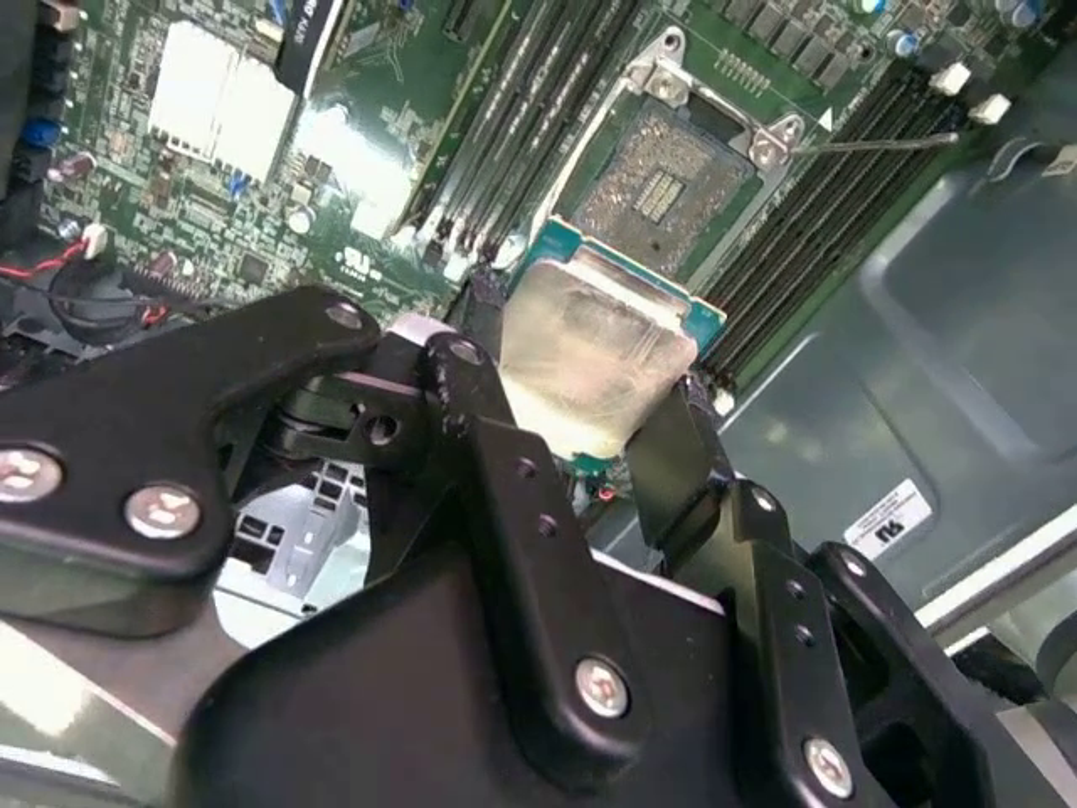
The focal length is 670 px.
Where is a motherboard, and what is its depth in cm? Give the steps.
Pixel: (413, 155)
Edges: (47, 186), (923, 186)
Size in the image = 923 − 47 = 876 px
Actual size ≈ 34.8 cm
Depth = focal length × actual size ÷ size in the image = 670 × 34.8 ÷ 876 = 26.6 cm
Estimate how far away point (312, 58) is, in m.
0.175
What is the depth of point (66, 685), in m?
0.055
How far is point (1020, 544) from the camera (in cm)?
16.5
